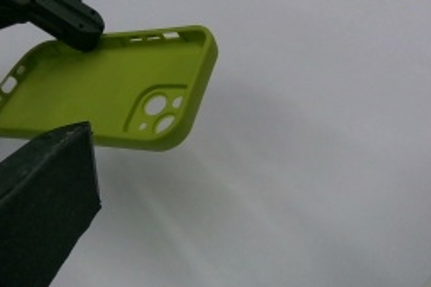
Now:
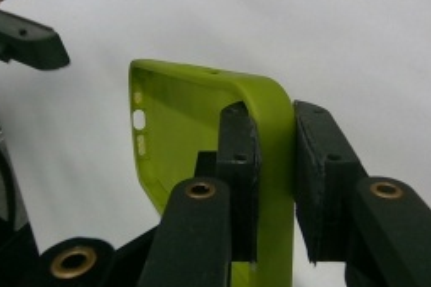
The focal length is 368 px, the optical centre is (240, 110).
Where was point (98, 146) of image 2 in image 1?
hidden
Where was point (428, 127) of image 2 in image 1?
[343, 145]
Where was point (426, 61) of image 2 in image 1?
[344, 100]
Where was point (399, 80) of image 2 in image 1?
[322, 112]
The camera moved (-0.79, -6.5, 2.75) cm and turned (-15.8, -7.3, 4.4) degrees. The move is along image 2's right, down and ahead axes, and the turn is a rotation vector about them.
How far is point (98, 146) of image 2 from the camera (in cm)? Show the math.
Same point in image 1: hidden, so can't triangulate
Depth ≈ 29.5 cm
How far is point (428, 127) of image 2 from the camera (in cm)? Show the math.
Same point in image 1: (343, 145)
Lens distortion: small
With the camera's turn undone = (343, 145) rotated by (15.8, 7.3, -4.4) degrees = (397, 31)
Disparity in y = 31 - 127 = -96 px
Pixels from centre = 31 - 110 = -79 px
Depth = (focal length × move down - pixels from centre × move ahead) / disparity = (368 × (-6.5) - (-79) × 2.75) / (-96) = (-2392 - (-217.25)) / (-96) = -2174.75 / (-96) = 22.7 cm
